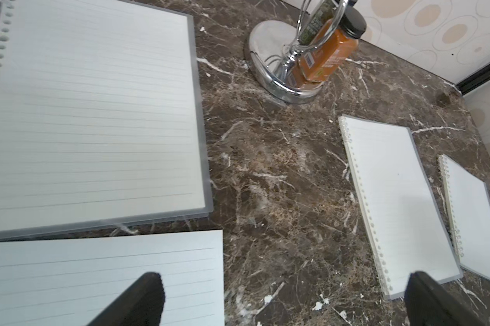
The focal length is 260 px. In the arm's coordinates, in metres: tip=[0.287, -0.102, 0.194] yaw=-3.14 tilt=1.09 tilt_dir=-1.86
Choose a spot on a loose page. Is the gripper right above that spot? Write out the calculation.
Loose page: at (74, 290)
Where the gripper would land: (182, 299)
Gap right in the picture ≈ -0.081 m
Gap up in the picture ≈ 0.005 m
Picture right, in the arm's axes = (cos(yaw), sin(yaw)) = (cos(-3.14), sin(-3.14)) = (-1.000, -0.002)
Picture up, in the arm's axes = (-sin(yaw), cos(yaw)) = (0.002, -1.000)
Move = gap right × picture right + gap up × picture up = -0.081 × (-1.000, -0.002) + 0.005 × (0.002, -1.000) = (0.081, -0.005) m
Target = tip + move = (0.287, -0.102) + (0.081, -0.005) = (0.368, -0.107) m
Distance to move = √(0.081² + (-0.005)²) = 0.081 m
Lined up (within 0.02 m)? 0.081 ≥ 0.02, so no
